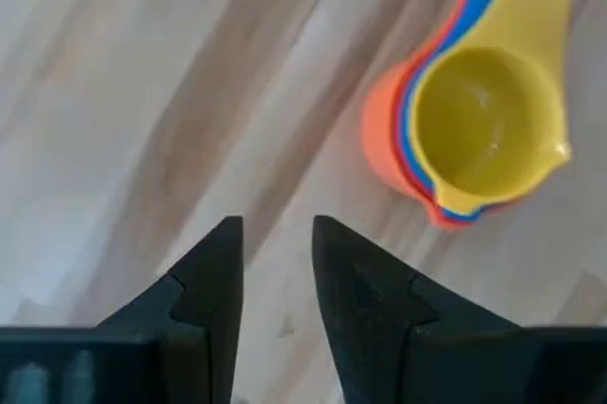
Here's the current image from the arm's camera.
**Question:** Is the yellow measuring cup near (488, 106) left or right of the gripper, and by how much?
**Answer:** right by 12 cm

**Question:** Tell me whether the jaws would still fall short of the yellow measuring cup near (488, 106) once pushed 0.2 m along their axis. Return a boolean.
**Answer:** false

